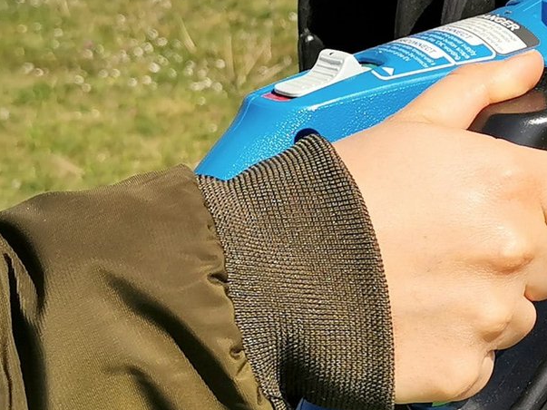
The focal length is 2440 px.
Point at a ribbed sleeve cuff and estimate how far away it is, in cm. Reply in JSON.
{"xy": [306, 281], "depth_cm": 83.7}
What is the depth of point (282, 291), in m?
0.833
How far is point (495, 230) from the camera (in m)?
0.847
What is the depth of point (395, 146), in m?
0.859
